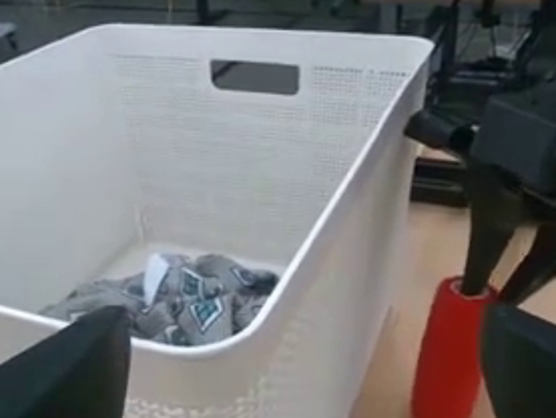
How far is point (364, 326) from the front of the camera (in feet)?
1.361

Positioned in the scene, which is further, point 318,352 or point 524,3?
point 524,3

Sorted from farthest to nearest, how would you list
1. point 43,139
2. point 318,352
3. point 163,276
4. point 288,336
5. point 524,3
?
1. point 524,3
2. point 43,139
3. point 163,276
4. point 318,352
5. point 288,336

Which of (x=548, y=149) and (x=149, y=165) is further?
(x=149, y=165)

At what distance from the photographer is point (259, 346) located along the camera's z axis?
21.0 cm

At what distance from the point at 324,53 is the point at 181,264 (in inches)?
8.90

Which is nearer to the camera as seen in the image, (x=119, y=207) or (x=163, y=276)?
(x=163, y=276)

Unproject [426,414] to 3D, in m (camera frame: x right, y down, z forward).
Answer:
(0.100, 0.139, 0.440)

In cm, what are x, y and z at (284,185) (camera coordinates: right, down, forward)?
(0.5, -2.0, 58.1)

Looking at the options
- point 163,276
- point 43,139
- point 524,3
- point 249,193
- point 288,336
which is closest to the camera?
point 288,336

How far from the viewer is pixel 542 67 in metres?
0.574

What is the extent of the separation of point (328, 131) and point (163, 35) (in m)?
0.165

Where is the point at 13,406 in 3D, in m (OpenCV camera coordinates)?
(-0.028, 0.021, 0.068)

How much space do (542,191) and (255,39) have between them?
28.8 centimetres

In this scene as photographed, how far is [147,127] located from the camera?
1.981 ft

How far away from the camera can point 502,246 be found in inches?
15.39

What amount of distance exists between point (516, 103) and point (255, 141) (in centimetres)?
27.4

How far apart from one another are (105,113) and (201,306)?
0.306 meters

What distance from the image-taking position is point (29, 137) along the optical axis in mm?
501

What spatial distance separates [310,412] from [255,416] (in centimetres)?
9.2

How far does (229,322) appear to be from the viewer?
0.324 meters

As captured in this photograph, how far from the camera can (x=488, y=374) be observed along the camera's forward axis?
10.5 centimetres

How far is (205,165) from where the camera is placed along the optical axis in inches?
23.71
